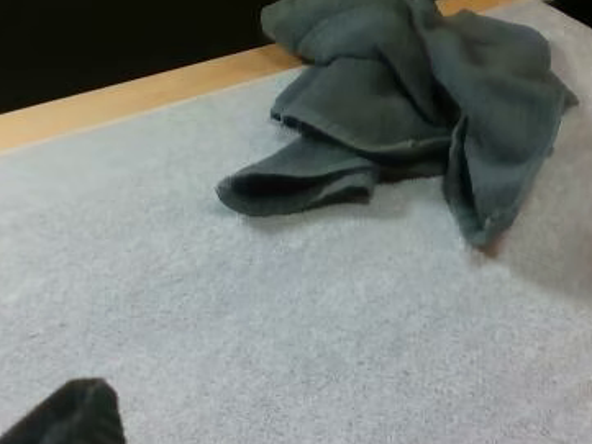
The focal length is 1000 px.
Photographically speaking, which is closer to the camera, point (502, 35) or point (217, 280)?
point (217, 280)

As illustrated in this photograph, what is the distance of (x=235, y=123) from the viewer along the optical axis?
79.5 cm

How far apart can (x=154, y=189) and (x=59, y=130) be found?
0.388 feet

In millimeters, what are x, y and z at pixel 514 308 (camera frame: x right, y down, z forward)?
(136, 54, 617)

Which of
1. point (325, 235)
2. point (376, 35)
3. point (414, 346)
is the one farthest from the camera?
point (376, 35)

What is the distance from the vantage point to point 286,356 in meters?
0.591

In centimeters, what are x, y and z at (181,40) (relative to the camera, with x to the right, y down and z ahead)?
(-15.8, -25.1, 138.9)

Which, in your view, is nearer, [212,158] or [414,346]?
[414,346]

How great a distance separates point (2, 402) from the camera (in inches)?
22.49

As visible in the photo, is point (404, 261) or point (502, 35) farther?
point (502, 35)

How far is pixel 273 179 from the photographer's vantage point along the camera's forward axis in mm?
694

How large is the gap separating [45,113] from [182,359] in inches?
12.24

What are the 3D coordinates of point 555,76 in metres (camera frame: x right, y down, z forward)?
(0.216, -0.122, 0.818)

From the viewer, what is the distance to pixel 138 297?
636 mm

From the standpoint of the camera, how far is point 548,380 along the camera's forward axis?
1.865 feet

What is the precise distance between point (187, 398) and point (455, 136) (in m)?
0.279

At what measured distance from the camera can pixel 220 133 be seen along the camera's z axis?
782mm

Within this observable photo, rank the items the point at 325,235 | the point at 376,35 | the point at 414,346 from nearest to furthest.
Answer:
1. the point at 414,346
2. the point at 325,235
3. the point at 376,35

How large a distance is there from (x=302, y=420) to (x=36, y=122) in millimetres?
378

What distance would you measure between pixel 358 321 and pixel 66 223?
22.0 cm

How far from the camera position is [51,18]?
4.165 ft

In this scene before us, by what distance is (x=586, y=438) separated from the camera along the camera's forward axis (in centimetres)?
53.5

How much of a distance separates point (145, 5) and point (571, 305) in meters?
0.881
